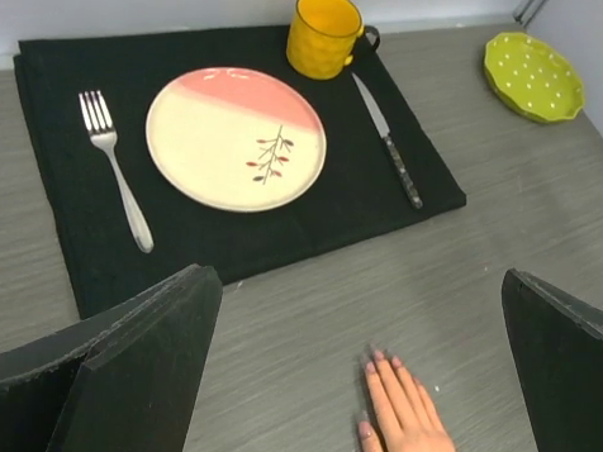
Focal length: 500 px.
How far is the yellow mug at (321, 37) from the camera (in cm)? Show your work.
True span ≈ 11.5 cm
Edge pixels: (291, 64), (355, 7)
Span in pixels = √((355 − 291)² + (64 − 7)²) = 86 px
Depth = focal length × true span ÷ span in pixels = 500 × 11.5 ÷ 86 = 66.9 cm
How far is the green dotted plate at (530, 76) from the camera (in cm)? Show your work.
True span ≈ 19.4 cm
Edge pixels: (493, 39), (573, 118)
Span in pixels = √((573 − 493)² + (118 − 39)²) = 112 px
Depth = focal length × true span ÷ span in pixels = 500 × 19.4 ÷ 112 = 86.6 cm
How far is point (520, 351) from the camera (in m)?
0.134
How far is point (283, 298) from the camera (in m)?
0.530
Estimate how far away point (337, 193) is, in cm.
60.8
